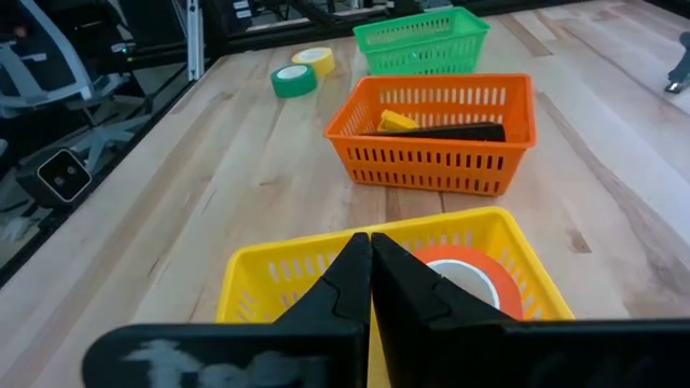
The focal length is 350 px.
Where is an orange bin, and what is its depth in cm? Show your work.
Location: (460, 166)
Edges: (323, 134), (535, 134)
Apparent size = 535 - 323 = 212 px
Real size: about 14.8 cm
Depth = focal length * real size / apparent size = 350 * 14.8 / 212 = 24.4 cm
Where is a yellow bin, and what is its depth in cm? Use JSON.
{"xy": [274, 269], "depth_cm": 19.8}
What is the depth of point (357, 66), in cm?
52.3
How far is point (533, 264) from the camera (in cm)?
15.8
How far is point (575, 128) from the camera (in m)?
0.32
